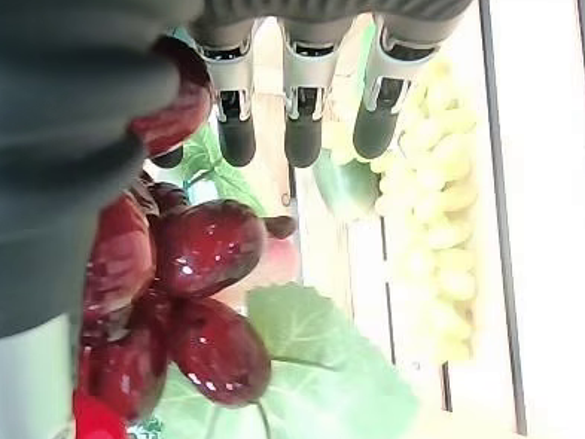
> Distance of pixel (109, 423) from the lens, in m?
0.104m.
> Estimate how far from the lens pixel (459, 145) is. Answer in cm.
37.2cm.
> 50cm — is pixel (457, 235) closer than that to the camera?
Yes.
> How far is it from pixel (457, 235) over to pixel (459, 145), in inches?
2.7in.
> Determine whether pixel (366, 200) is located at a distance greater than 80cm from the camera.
No.
